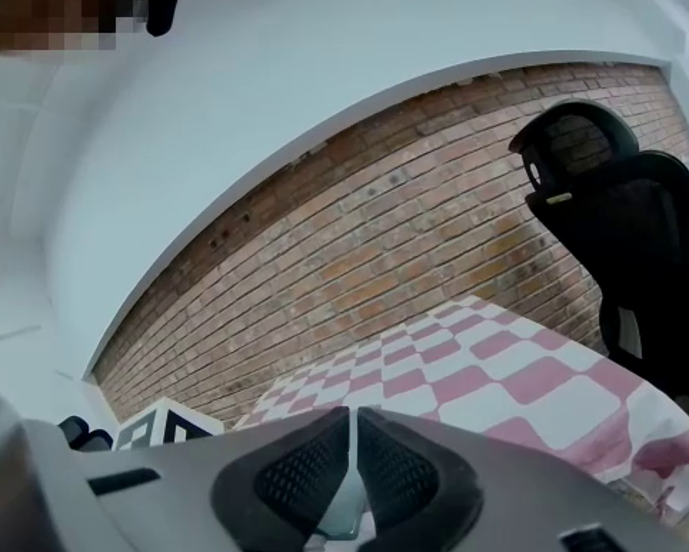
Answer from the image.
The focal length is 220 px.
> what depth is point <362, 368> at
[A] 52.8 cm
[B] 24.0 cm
A
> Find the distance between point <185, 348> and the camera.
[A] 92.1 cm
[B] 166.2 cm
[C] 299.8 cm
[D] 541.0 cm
A
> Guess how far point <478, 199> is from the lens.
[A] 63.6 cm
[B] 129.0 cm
A
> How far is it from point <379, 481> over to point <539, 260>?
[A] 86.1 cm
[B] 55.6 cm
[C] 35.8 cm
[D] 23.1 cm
A
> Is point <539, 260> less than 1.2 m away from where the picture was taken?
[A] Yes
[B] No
A
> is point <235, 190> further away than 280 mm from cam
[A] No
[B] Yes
B
